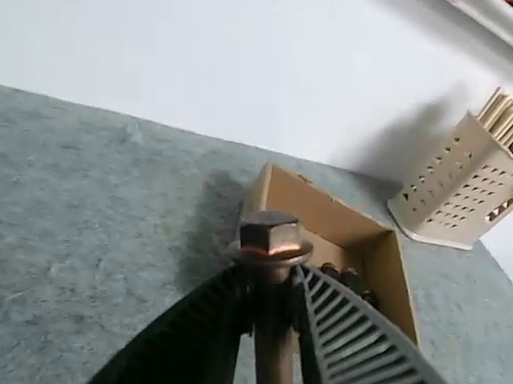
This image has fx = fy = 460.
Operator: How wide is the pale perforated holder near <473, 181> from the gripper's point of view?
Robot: 15.4 cm
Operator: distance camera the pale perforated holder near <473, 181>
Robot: 53.1 cm
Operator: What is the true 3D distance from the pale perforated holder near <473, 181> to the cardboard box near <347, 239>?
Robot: 17.3 cm
